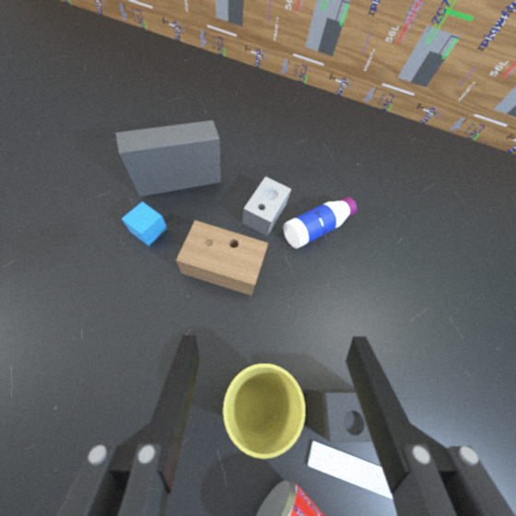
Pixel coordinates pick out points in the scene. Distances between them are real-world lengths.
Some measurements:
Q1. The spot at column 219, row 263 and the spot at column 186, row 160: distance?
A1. about 16.6 centimetres

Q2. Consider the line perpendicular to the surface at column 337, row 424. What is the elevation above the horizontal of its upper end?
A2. about 90°

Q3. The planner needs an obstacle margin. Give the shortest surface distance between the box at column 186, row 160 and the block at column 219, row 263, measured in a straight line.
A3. about 9.4 centimetres

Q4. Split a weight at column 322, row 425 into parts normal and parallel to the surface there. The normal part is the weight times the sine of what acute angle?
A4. about 0°

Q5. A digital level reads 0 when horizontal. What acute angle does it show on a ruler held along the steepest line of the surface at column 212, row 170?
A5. about 90°

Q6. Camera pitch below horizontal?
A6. about 65°

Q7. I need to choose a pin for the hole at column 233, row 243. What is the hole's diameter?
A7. about 1.3 centimetres

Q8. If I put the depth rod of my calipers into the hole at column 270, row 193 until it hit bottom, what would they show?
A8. about 0.7 centimetres

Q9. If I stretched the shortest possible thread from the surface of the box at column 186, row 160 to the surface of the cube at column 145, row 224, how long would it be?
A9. about 3.9 centimetres

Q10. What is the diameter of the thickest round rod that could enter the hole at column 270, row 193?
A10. about 2.3 centimetres

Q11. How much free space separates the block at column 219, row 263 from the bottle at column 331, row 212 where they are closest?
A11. about 4.9 centimetres

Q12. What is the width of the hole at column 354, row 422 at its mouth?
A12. about 2.1 centimetres

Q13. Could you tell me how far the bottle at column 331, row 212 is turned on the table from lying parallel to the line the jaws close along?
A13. about 32°

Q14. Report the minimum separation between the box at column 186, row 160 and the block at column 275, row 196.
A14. about 7.1 centimetres

